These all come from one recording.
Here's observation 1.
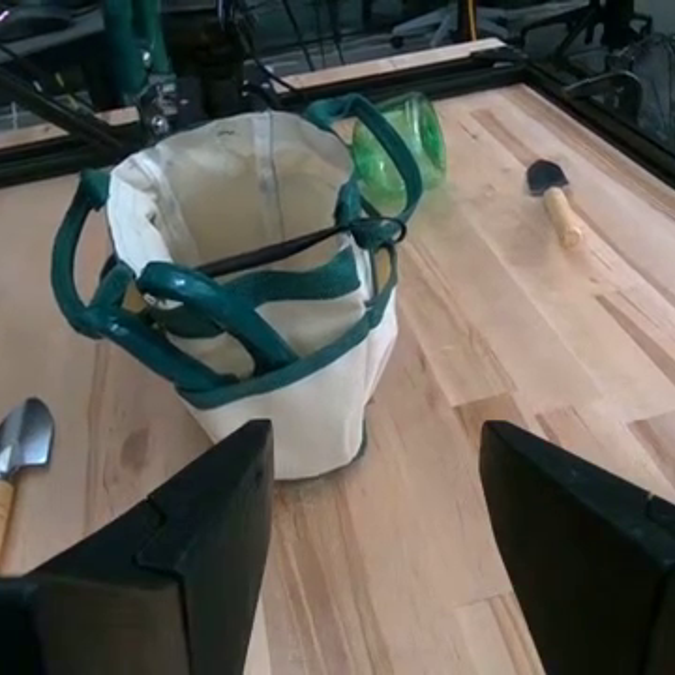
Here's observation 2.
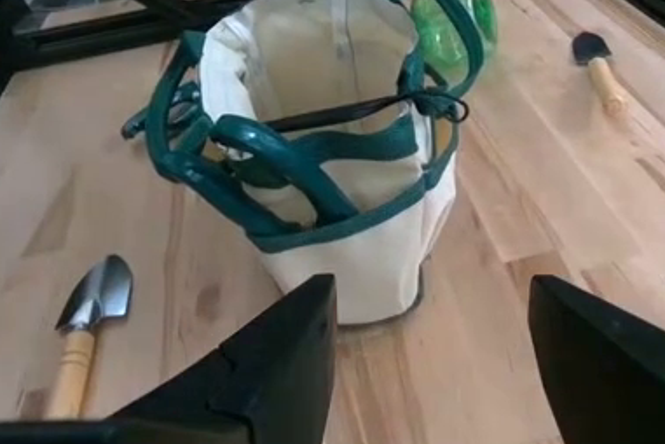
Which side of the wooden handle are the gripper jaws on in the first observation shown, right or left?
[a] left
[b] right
a
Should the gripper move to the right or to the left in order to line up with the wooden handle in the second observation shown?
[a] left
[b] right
b
